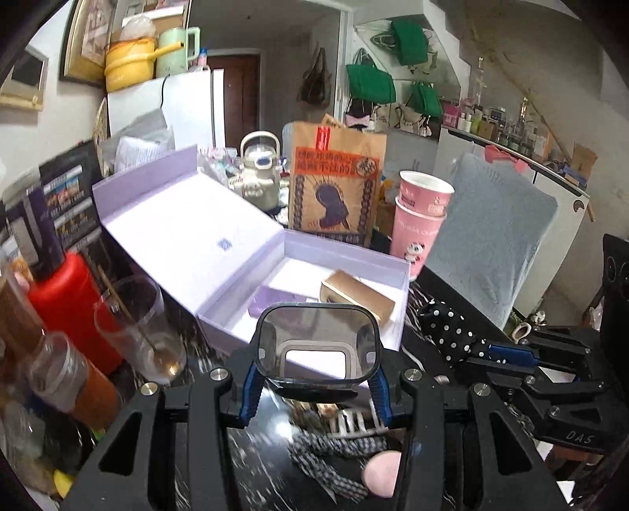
What depth would a depth sensor at the camera report for pixel <344, 425> (millimetres)?
194 mm.
How far apart are pixel <175, 200> and pixel <365, 112> in real space, point to point (millimetres)?
1891 mm.
What's the z-distance of pixel <475, 145> from the camera (millimetres)?
1171 mm.
Out of pixel <326, 155> and pixel <365, 112>, which is closer in?
Pixel <326, 155>.
I'd like the distance from the camera to pixel <419, 90>. Report lengths in millimetres.
1717 mm.
Which is nearest the camera out of pixel <175, 200> and pixel <505, 322>?
Pixel <175, 200>.
Based on this photo, what's the distance between pixel <419, 90> and pixel <326, 155> (millimetres)?
2281 mm.
